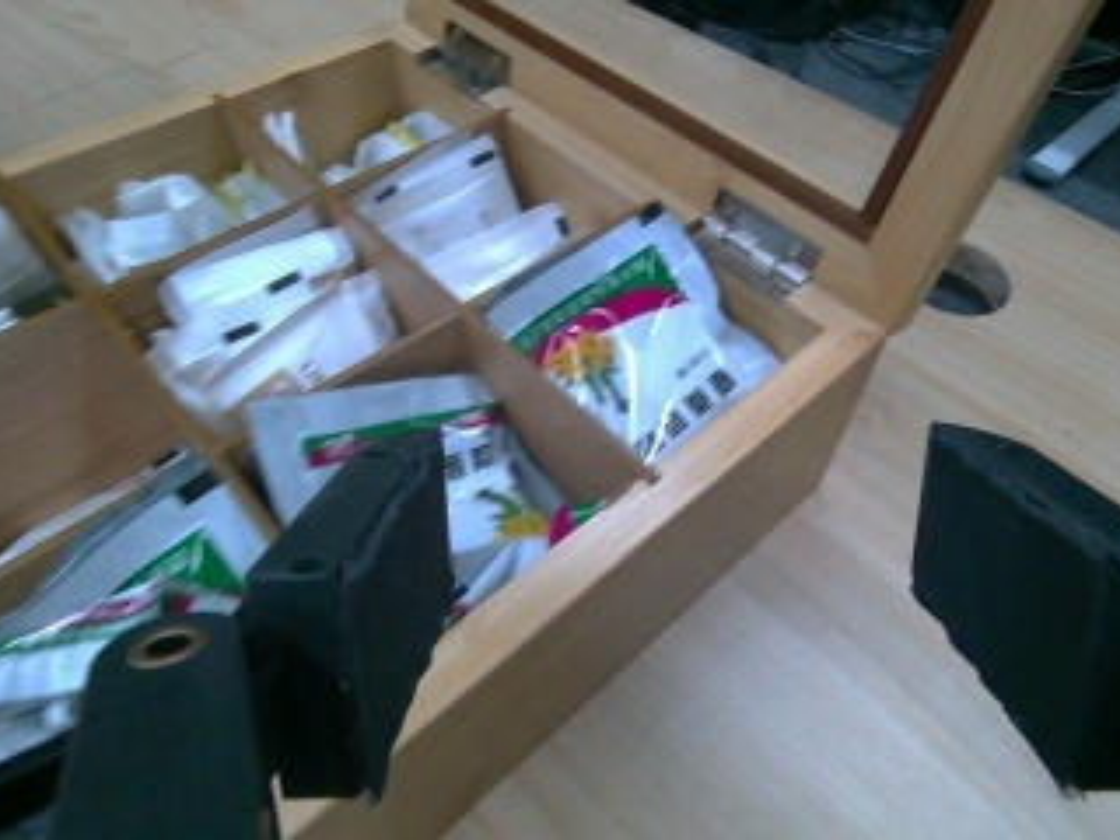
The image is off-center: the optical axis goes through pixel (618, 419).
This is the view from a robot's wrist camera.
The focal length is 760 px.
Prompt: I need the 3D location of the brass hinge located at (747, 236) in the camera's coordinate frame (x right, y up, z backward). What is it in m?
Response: (0.038, 0.054, -0.223)

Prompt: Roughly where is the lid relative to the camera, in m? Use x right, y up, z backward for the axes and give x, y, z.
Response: (0.067, 0.059, -0.195)

